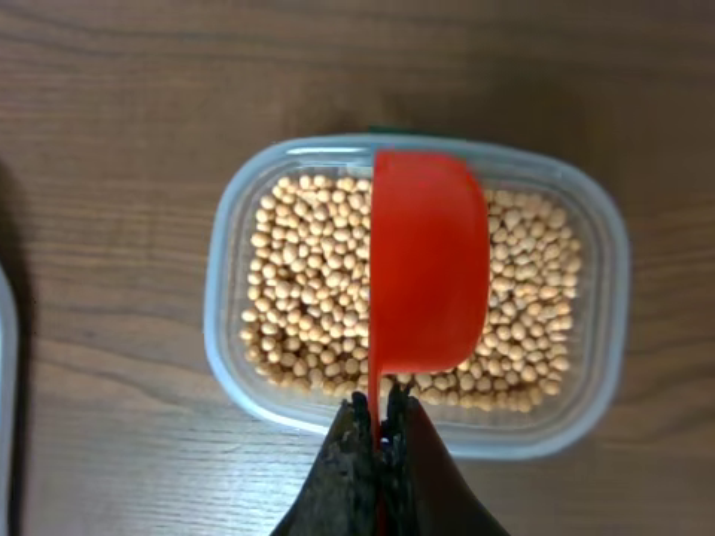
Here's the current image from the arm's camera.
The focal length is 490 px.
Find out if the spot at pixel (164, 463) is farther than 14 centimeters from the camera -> yes
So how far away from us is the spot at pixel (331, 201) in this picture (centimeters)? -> 20.7 centimeters
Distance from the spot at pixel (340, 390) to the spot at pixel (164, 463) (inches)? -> 5.3 inches
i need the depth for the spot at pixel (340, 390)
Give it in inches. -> 7.9 inches
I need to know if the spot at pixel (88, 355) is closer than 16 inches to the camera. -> yes
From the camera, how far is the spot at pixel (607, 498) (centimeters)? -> 24.5 centimeters
